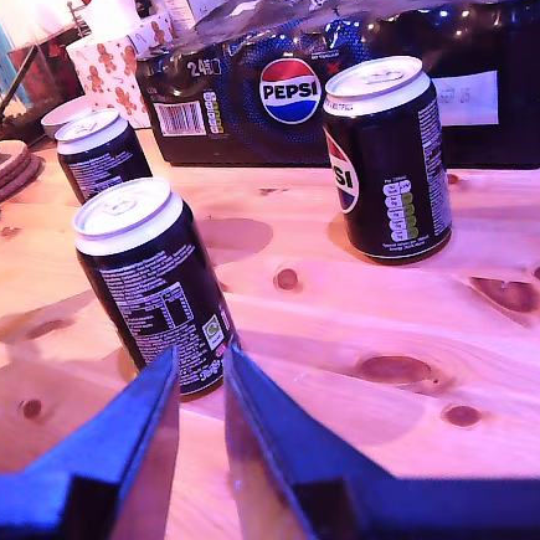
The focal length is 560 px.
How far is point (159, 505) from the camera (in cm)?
10.8
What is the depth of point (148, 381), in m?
0.109
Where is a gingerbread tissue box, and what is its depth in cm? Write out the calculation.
Position in the image: (104, 62)
Opposite edges: (119, 37), (148, 126)
Size in the image = sqrt((148 - 119)^2 + (126 - 37)^2) = 94 px
Actual size: about 11.9 cm
Depth = focal length * actual size / size in the image = 560 * 11.9 / 94 = 70.9 cm
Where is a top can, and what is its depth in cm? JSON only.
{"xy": [378, 86], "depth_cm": 31.5}
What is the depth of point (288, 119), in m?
0.501
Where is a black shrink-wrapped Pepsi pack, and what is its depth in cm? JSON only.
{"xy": [488, 15], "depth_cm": 36.8}
